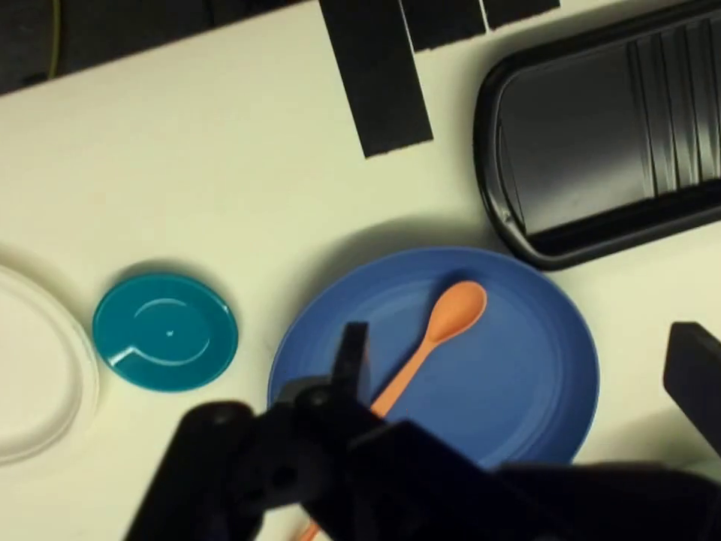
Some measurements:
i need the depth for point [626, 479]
9.0 centimetres

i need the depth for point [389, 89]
37.6 centimetres

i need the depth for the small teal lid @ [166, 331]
41.6 centimetres

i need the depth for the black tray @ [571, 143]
38.6 centimetres

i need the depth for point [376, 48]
36.7 centimetres

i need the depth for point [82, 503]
47.0 centimetres

